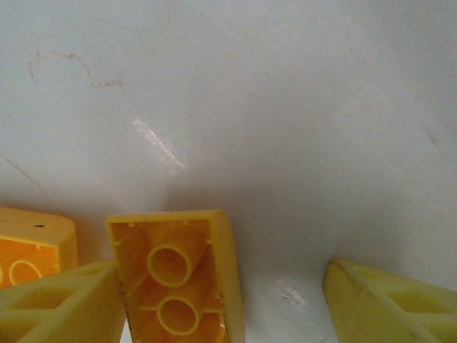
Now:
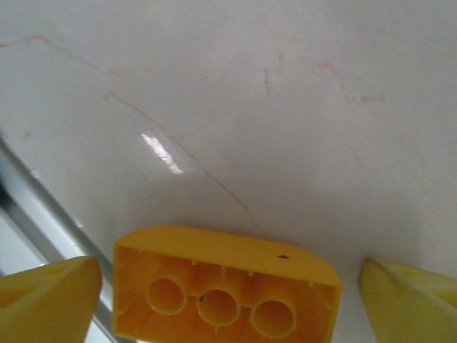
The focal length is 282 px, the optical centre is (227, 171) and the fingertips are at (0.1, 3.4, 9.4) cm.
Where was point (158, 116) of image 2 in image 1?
out of view
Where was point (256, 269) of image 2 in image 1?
[3, 236]
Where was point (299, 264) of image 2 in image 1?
[41, 231]
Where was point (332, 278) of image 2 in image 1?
[54, 241]
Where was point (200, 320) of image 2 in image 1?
out of view
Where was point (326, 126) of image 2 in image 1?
[83, 111]
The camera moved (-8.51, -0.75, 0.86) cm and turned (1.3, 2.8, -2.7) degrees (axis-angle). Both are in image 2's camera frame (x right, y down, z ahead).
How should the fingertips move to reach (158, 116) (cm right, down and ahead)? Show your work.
Same point in image 1: out of view, so can't triangulate
Estimated depth ~ 9.5 cm
Right of the camera = (x - centre x) * depth / focal length = (158 - 227) * 9.5 / 282 = -2.3 cm
Down from the camera = (y - centre y) * depth / focal length = (116 - 171) * 9.5 / 282 = -1.9 cm
Offset = (right, down, depth) - fingertips = (-2.3, -1.9, 9.5) - (0.1, 3.4, 9.4) = (-2.4, -5.3, 0.1) cm
Between the fingers? no
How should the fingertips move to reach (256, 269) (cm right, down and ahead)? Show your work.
Same point in image 1: (3, 236)
Lens distortion: small
With the camera's turn undone = (3, 236) rotated by (-1.3, -2.8, 2.7) degrees = (-25, 234)
Disparity in x = -25 - 256 = -281 px
Pixels from centre = -25 - 227 = -252 px
Depth = (focal length * move right - pixels from centre * move ahead) / disparity = (282 * (-8.51) - (-252) * 0.86) / (-281) = (-2399.82 - (-216.72)) / (-281) = -2183.1 / (-281) = 7.8 cm
Right of the camera = (x - centre x) * depth / focal length = (256 - 227) * 7.8 / 282 = 0.8 cm
Down from the camera = (y - centre y) * depth / focal length = (269 - 171) * 7.8 / 282 = 2.7 cm
Offset = (right, down, depth) - fingertips = (0.8, 2.7, 7.8) - (0.1, 3.4, 9.4) = (0.7, -0.7, -1.6) cm
Between the fingers? maybe
